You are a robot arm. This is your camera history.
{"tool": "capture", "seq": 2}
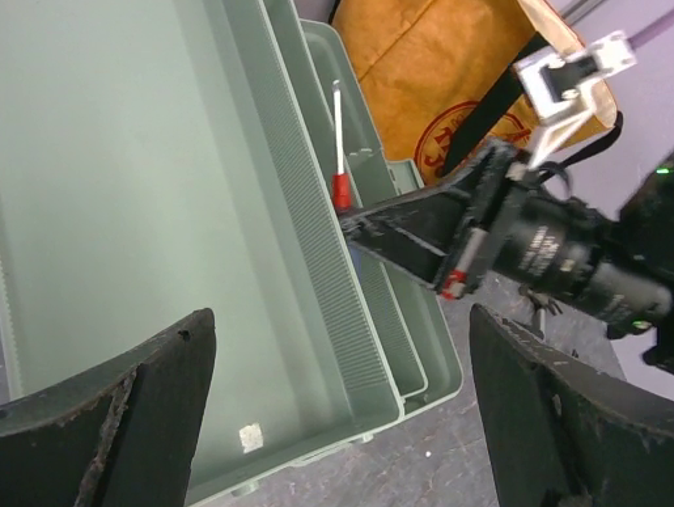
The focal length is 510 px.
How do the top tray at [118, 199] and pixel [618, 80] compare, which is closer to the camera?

top tray at [118, 199]

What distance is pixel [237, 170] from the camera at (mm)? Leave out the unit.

316

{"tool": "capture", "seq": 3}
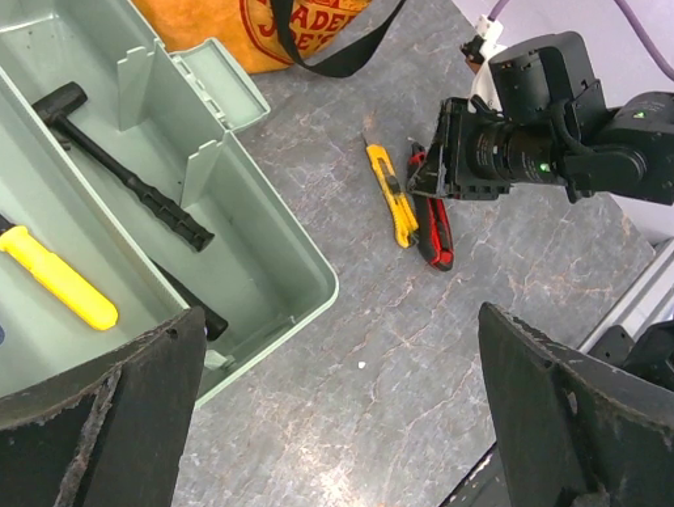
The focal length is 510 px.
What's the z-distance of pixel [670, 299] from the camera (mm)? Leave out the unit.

687

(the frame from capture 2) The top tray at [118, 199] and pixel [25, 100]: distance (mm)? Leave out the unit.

67

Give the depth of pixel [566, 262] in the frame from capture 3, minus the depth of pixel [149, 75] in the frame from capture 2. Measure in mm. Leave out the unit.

344

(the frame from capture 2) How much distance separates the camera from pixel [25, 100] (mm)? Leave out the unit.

260

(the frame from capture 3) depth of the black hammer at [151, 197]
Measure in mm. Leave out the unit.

481

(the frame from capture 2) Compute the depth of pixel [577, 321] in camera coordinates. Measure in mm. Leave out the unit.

830

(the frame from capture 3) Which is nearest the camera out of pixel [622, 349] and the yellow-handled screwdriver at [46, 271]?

yellow-handled screwdriver at [46, 271]

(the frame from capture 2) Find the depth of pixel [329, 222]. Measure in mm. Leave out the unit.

292

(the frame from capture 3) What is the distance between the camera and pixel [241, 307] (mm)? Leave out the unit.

491

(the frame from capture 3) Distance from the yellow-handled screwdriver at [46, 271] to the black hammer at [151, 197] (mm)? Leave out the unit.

186

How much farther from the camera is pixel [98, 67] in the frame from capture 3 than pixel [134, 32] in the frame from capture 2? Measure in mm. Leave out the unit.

217

